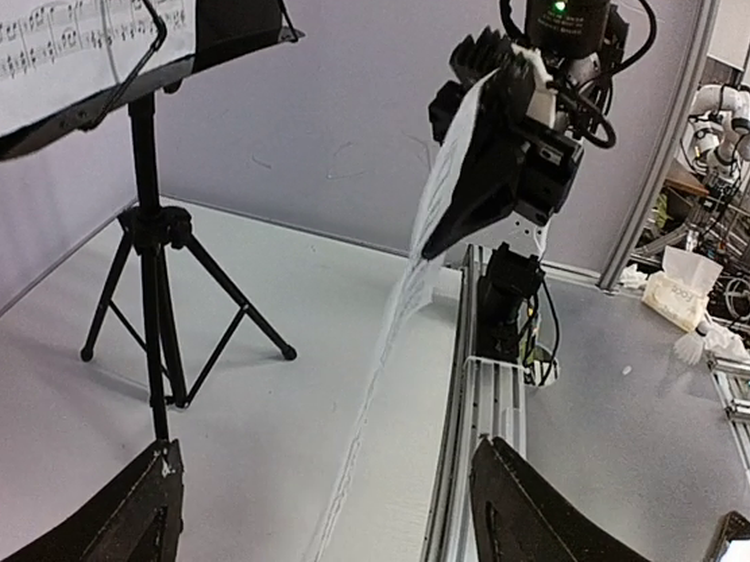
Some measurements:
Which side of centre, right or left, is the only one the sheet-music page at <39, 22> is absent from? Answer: right
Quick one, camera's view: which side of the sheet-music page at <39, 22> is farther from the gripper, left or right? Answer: left
